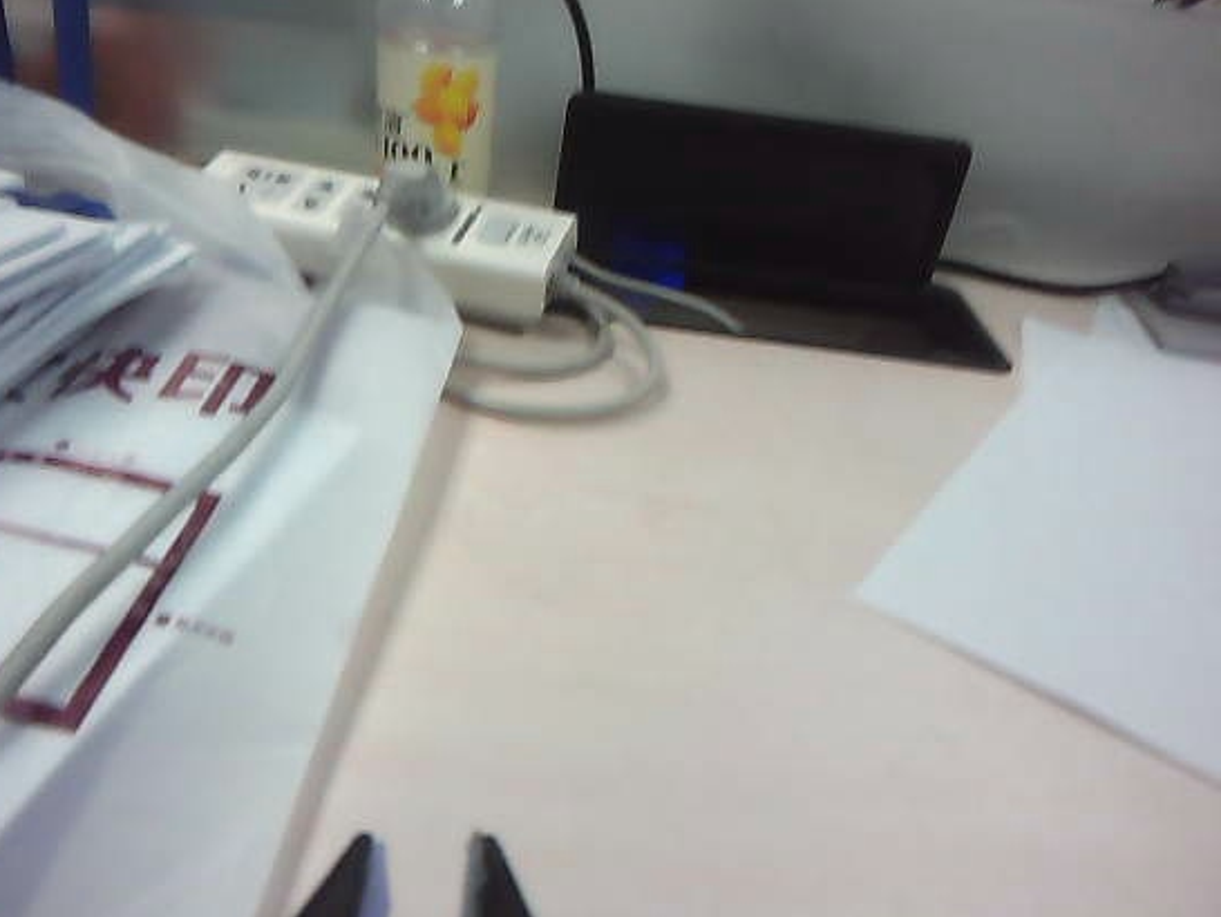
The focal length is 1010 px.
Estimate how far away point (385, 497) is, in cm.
34.0
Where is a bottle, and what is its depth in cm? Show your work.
Pixel: (432, 3)
Opposite edges: (379, 46), (495, 46)
Apparent size = 495 − 379 = 116 px
True size ≈ 5.9 cm
Depth = focal length × true size ÷ apparent size = 1010 × 5.9 ÷ 116 = 51.4 cm
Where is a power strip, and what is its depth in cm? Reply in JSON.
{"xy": [497, 258], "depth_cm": 47.1}
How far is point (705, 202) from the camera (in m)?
0.587
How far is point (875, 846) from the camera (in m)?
0.269
